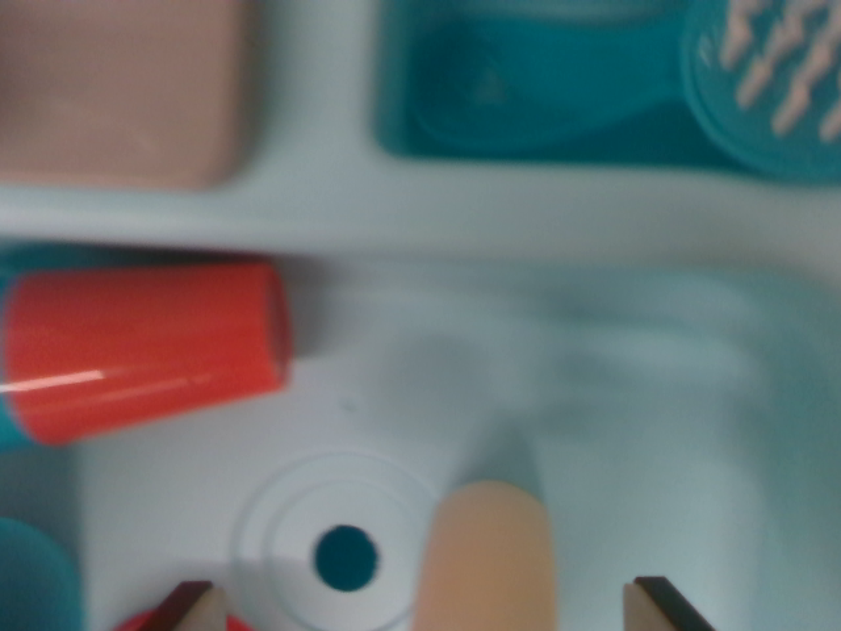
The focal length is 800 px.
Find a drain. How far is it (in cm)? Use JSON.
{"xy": [346, 558], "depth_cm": 21.3}
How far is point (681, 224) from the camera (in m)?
0.134
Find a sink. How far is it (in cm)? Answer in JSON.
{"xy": [632, 393], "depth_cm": 20.1}
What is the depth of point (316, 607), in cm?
21.6
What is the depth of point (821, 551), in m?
0.159
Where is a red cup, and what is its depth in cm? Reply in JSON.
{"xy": [143, 350], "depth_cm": 17.2}
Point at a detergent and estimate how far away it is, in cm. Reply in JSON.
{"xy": [485, 559], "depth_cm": 16.0}
